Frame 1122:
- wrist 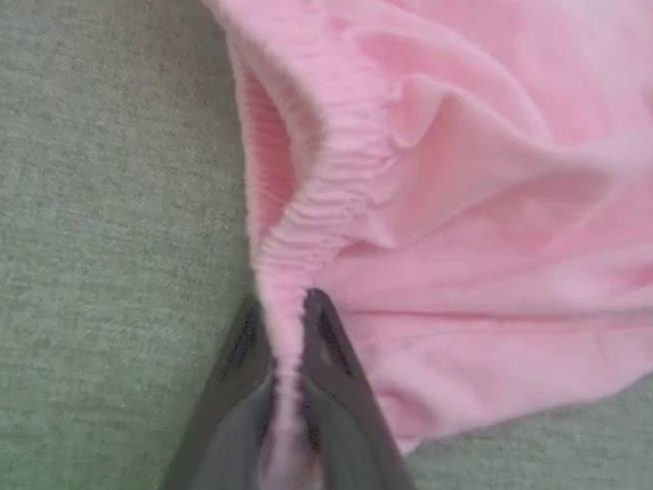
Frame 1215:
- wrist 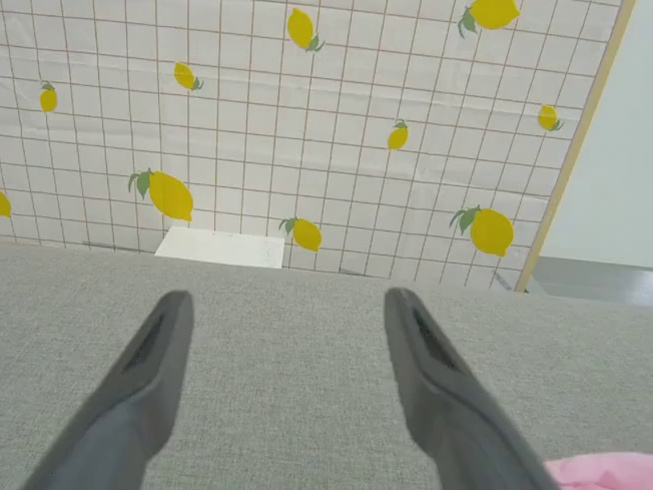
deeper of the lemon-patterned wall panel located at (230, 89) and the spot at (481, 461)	The lemon-patterned wall panel located at (230, 89).
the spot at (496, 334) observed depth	36.0 cm.
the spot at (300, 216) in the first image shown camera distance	9.5 cm.
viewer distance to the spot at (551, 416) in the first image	11.1 cm.
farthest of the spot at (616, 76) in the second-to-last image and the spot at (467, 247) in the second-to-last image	The spot at (616, 76) in the second-to-last image.
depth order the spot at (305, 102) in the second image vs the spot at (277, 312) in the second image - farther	The spot at (305, 102) in the second image.
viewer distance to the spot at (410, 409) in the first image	9.8 cm.
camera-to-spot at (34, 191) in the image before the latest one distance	9.1 cm.
